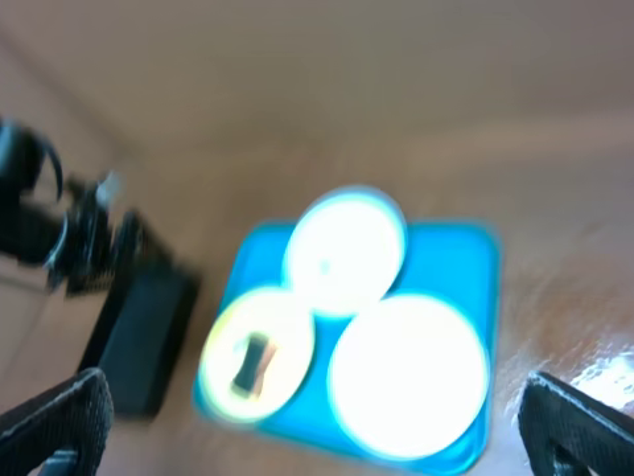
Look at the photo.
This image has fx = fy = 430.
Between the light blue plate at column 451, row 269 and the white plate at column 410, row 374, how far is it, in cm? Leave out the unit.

14.2

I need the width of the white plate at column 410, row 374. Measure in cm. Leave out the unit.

19.3

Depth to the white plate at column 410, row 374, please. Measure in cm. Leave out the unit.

51.1

